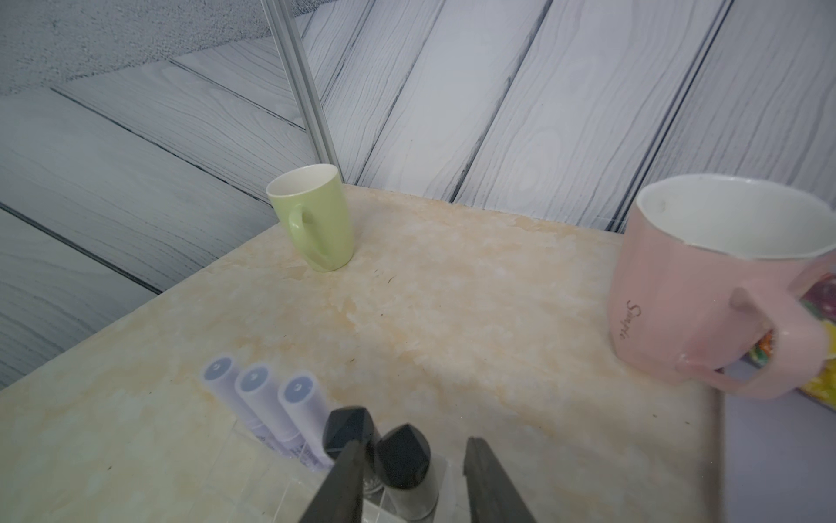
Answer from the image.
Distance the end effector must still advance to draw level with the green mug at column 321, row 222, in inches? ~9.4 inches.
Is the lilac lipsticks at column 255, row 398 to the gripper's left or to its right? Left.
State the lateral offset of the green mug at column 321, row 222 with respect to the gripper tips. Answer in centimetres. Left by 10.1 centimetres.
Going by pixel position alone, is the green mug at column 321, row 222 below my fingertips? No.
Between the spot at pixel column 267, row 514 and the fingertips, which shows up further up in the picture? The fingertips.
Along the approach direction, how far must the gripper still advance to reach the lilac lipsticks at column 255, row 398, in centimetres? ~2.6 centimetres.
